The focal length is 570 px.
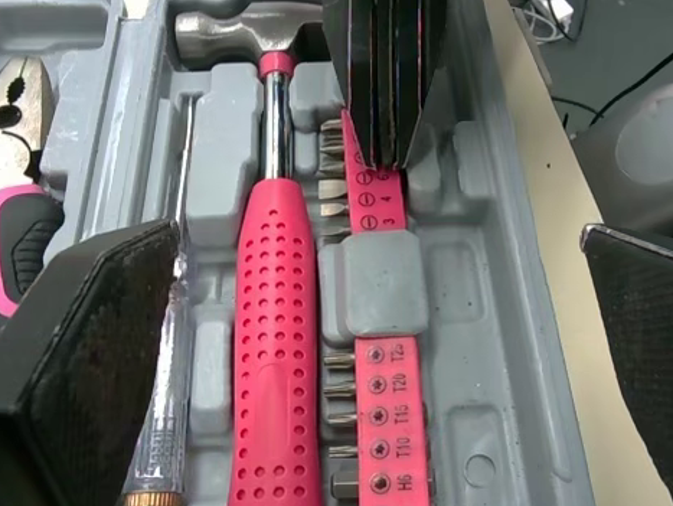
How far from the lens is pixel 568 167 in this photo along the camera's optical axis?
0.661ft

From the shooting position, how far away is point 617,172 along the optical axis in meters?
0.37

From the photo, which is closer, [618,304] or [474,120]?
[618,304]

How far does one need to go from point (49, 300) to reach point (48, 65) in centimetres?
17.6

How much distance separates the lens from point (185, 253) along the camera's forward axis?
16.7 cm

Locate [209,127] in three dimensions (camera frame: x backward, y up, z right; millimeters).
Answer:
(-179, 39, -40)

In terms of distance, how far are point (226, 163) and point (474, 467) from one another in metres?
0.11

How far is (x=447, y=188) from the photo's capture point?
173 mm

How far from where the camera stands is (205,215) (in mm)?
164

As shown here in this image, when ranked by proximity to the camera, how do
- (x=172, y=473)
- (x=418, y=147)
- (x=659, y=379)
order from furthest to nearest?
(x=418, y=147), (x=172, y=473), (x=659, y=379)

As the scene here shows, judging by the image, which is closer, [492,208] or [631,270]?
[631,270]

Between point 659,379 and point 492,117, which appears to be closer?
point 659,379

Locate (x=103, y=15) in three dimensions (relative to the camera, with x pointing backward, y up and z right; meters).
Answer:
(-0.205, 0.085, -0.084)

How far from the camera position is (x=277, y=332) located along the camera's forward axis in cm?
14.7

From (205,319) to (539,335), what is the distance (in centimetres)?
9.1

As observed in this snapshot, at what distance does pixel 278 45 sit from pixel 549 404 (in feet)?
0.46

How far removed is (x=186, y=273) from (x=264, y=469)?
0.06 metres

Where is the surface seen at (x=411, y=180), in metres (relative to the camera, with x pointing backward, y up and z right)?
(-0.168, 0.021, 0.022)

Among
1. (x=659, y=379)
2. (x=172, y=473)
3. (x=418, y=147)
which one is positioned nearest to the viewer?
(x=659, y=379)

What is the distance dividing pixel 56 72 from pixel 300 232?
11.7 centimetres

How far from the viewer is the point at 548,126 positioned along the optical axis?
0.686ft

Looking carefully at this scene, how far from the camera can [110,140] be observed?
0.17 meters

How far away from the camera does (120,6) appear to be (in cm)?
20.0
